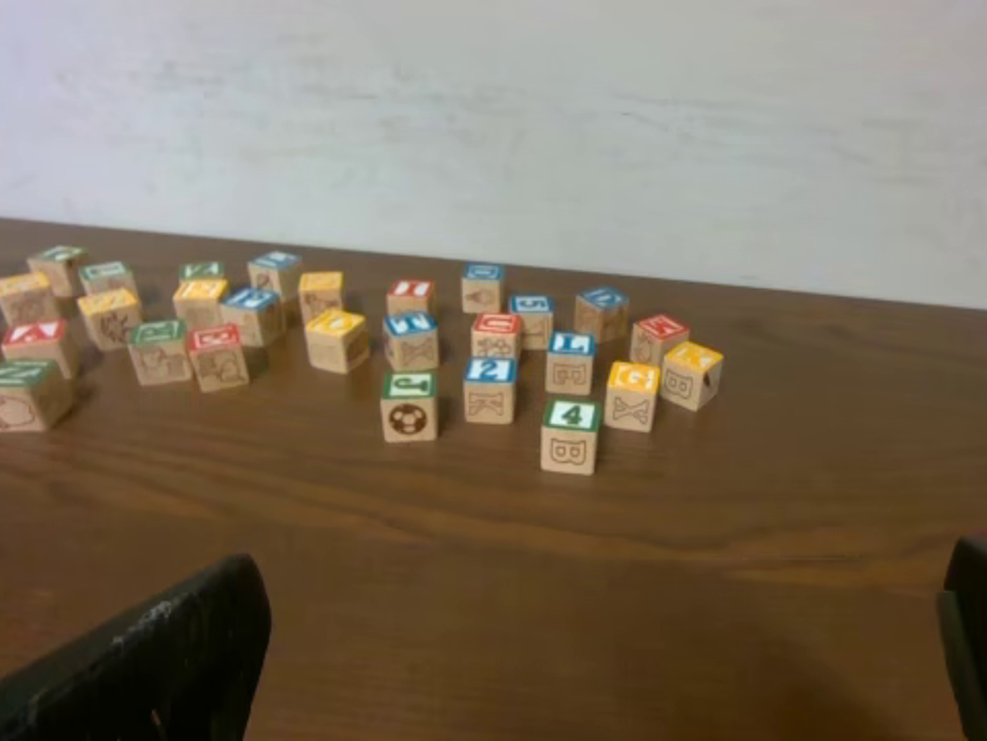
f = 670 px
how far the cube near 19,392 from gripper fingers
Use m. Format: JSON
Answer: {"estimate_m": 0.41}
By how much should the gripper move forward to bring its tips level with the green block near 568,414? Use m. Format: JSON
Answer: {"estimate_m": 0.26}
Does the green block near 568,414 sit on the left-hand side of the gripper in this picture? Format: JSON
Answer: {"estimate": true}
